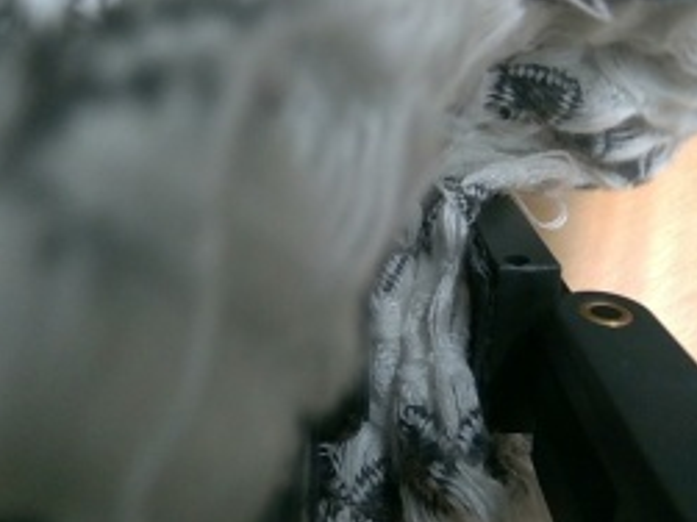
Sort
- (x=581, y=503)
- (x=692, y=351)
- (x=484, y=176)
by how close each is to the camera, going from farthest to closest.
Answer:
(x=692, y=351) → (x=484, y=176) → (x=581, y=503)

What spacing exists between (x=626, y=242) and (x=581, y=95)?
0.05 m

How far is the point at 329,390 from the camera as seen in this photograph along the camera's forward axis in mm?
77

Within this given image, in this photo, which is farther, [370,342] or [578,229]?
[578,229]

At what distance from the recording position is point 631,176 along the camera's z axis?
8.6 centimetres

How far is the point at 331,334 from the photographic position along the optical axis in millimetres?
76

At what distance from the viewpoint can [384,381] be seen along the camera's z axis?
8.0 centimetres

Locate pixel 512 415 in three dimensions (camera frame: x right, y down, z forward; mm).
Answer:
(22, 20, 80)

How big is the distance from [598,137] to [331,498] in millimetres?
60

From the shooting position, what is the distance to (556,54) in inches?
3.03

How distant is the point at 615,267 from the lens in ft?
0.39

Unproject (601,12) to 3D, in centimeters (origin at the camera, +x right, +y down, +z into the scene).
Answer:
(3.1, -3.0, 7.2)

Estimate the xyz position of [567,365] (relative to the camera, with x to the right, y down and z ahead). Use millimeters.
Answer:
(24, 11, 66)

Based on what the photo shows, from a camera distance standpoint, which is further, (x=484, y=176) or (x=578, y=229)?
(x=578, y=229)

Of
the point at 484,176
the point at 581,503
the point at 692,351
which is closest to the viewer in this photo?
the point at 581,503

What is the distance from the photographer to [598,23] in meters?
0.07

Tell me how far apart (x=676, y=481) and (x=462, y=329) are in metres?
0.04

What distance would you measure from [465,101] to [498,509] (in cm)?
5.3

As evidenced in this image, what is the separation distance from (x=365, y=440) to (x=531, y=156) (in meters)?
0.04

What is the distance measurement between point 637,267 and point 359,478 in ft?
0.24

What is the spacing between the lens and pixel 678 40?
0.07 metres

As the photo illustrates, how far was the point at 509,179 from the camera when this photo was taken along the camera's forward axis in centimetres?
8.5
